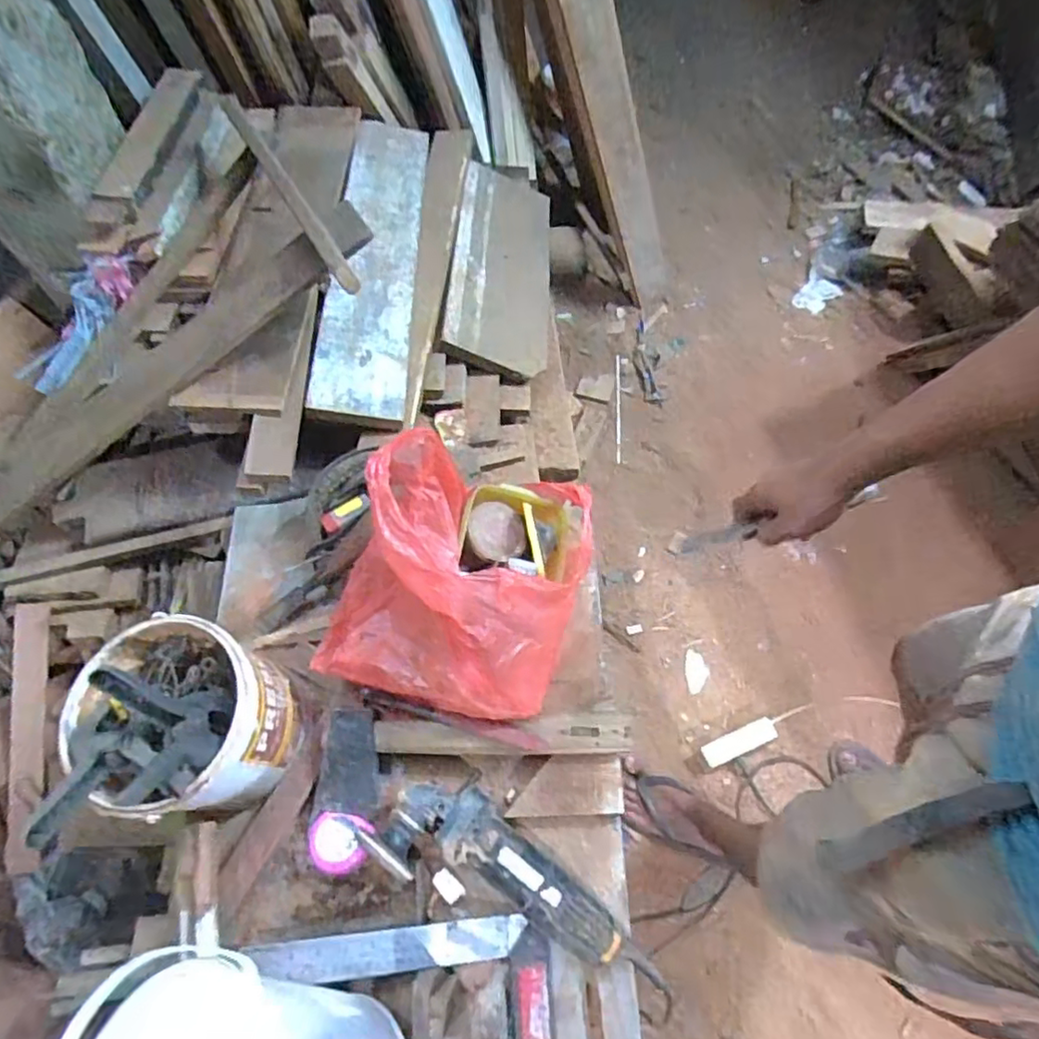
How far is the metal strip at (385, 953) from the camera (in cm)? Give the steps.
Edges: (258, 969), (520, 937)
Actual span ~ 26.3 cm
Span in the image = sqrt((520 - 258)**2 + (969 - 937)**2) = 264 px
Focal length ~ 630 px
Distance = focal length * actual span / span in the image = 630 * 26.3 / 264 = 62.8 cm
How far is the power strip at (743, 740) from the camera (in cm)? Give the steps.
Edges: (703, 760), (775, 725)
Actual span ~ 15.7 cm
Span in the image = sqrt((775 - 703)**2 + (760 - 725)**2) = 80 px
Distance = focal length * actual span / span in the image = 630 * 15.7 / 80 = 123.6 cm
